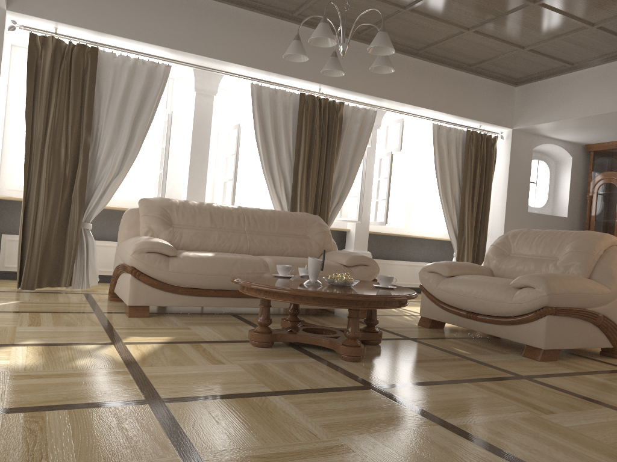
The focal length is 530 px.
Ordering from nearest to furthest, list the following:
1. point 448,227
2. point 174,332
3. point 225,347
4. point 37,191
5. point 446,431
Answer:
point 446,431, point 225,347, point 174,332, point 37,191, point 448,227

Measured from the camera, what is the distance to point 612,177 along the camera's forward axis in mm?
7232

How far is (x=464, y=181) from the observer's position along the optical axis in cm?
681

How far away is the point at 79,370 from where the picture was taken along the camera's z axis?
2347mm

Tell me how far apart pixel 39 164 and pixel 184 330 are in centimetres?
225

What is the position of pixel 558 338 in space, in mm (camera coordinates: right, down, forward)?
(1623, 699, 3471)

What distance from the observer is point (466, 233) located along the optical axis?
674 centimetres

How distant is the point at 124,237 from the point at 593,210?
630 centimetres

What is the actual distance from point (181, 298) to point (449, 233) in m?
4.05

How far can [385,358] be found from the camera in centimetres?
312

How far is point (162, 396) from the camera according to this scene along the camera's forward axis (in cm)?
210

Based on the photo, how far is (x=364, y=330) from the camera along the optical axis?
350 cm

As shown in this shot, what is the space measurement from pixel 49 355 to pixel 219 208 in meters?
2.35

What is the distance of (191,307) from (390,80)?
3.47 metres

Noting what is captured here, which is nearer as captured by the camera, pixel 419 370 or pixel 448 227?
pixel 419 370

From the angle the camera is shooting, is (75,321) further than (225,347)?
Yes

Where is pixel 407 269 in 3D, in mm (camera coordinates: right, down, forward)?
(1351, 522, 7283)

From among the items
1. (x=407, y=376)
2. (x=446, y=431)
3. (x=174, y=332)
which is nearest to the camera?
(x=446, y=431)

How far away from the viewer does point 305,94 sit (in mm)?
5736

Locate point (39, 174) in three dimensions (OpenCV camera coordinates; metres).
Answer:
(-2.32, -0.49, 4.61)

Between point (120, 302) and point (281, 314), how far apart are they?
51.7 inches

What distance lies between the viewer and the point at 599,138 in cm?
710
